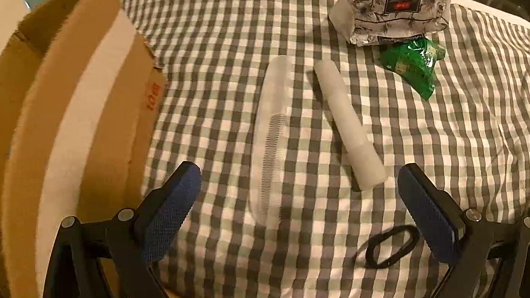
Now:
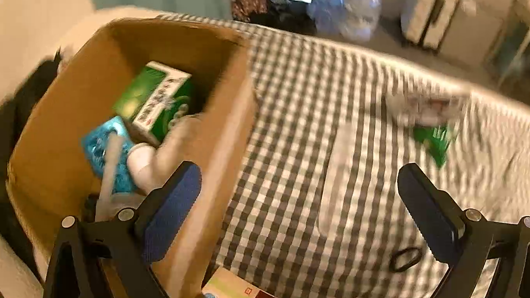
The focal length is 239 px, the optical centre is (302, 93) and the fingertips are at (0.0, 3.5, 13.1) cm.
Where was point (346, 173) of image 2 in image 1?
[284, 127]
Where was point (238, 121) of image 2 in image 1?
[111, 83]
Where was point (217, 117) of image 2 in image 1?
[56, 81]
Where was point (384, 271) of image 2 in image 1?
[362, 268]
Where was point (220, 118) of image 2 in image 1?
[63, 82]
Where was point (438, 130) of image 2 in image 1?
[415, 45]
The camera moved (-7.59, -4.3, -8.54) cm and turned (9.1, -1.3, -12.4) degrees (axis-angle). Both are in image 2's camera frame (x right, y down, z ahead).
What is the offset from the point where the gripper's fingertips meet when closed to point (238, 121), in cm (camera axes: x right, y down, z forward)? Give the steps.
Same point in image 1: (111, 83)
Lens distortion: too large to triangulate
Estimated depth ≈ 22.9 cm
Right of the camera ≈ -6.3 cm
Down from the camera ≈ 2.7 cm
From the fingertips = (right, down, depth) − fingertips = (-6.3, 2.7, 22.9) − (0.0, 3.5, 13.1) = (-6.3, -0.8, 9.8) cm
Between the fingers? no
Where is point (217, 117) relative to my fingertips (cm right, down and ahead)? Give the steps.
Same point in image 1: (56, 81)
Lens distortion: too large to triangulate
Estimated depth ≈ 17.2 cm
Right of the camera ≈ -6.4 cm
Down from the camera ≈ 1.8 cm
From the fingertips = (right, down, depth) − fingertips = (-6.4, 1.8, 17.2) − (0.0, 3.5, 13.1) = (-6.4, -1.7, 4.1) cm
Between the fingers? no
